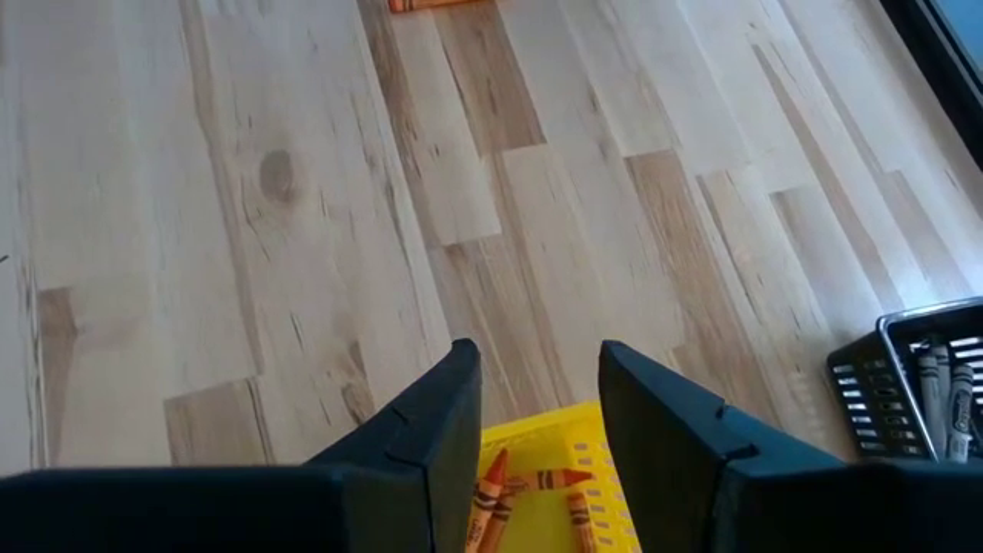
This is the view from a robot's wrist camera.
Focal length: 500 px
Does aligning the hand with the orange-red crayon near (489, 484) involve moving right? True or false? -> false
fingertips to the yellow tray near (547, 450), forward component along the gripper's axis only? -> 10.0 centimetres
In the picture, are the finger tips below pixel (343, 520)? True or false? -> false
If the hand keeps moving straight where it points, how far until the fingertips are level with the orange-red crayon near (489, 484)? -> 7.6 centimetres
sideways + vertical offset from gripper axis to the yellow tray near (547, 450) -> 1.2 centimetres right, then 10.8 centimetres down
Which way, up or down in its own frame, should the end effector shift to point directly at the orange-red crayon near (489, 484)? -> down
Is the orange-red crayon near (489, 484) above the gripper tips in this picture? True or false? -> false
